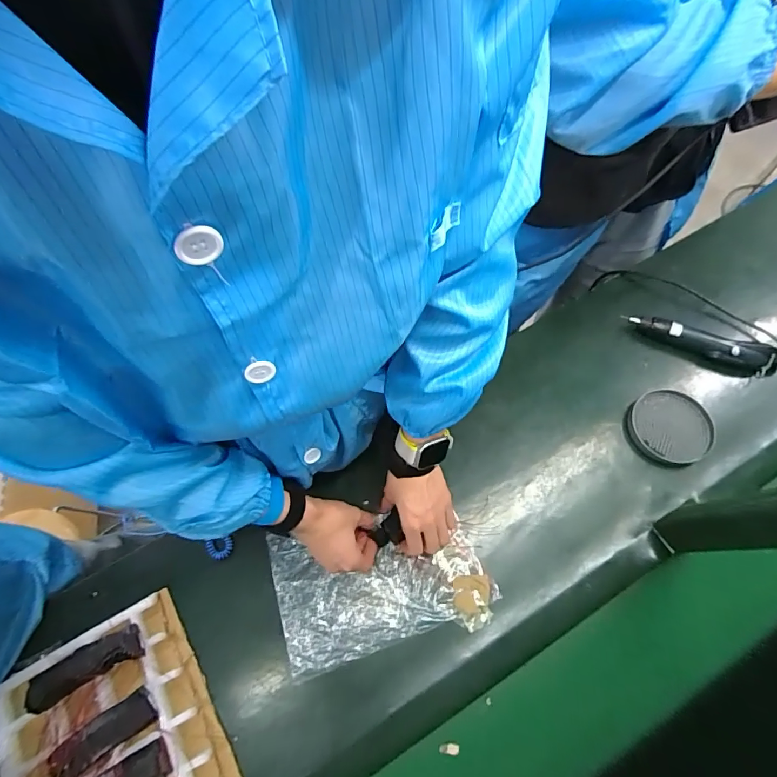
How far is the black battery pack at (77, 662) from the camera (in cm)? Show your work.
Edges: (24, 701), (140, 636)
Actual size ≈ 16.4 cm
Size in pixels = sqrt((140 - 24)^2 + (701 - 636)^2) = 133 px
Focal length ≈ 430 px
Distance = focal length * actual size / size in pixels = 430 * 16.4 / 133 = 53.0 cm
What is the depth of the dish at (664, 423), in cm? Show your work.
Edges: (624, 428), (714, 428)
Actual size ≈ 13.6 cm
Size in pixels = 714 - 624 = 90 px
Distance = focal length * actual size / size in pixels = 430 * 13.6 / 90 = 65.0 cm
